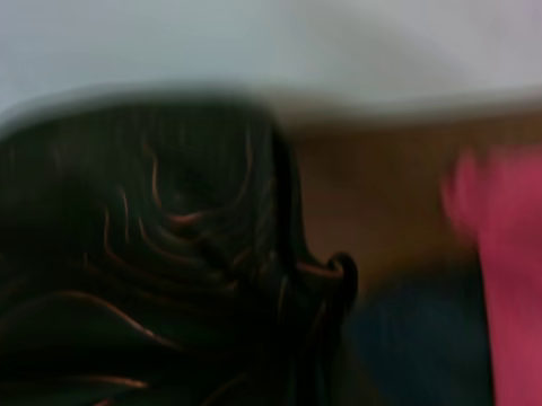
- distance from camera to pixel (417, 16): 12.5 inches
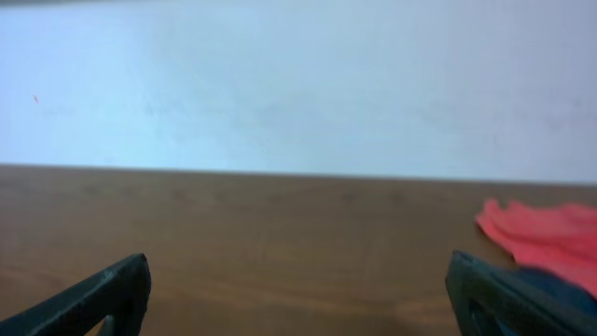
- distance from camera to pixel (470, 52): 19.6 inches
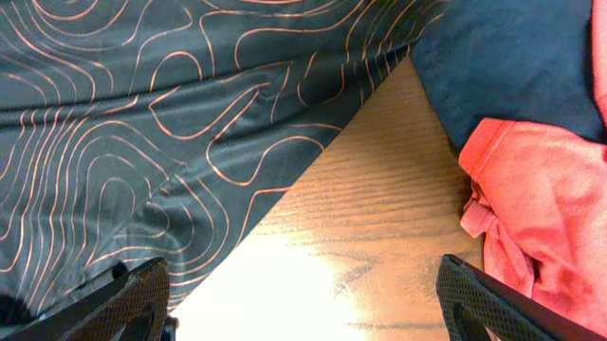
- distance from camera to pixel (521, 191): 8.0 inches
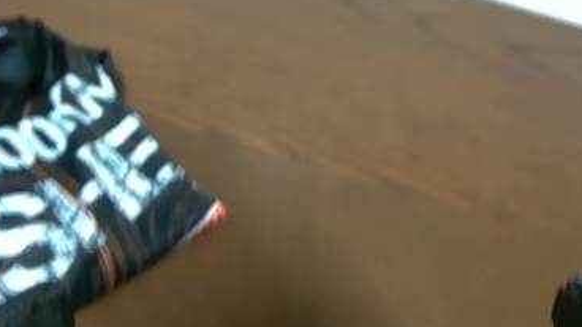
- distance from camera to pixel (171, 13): 18.7 inches
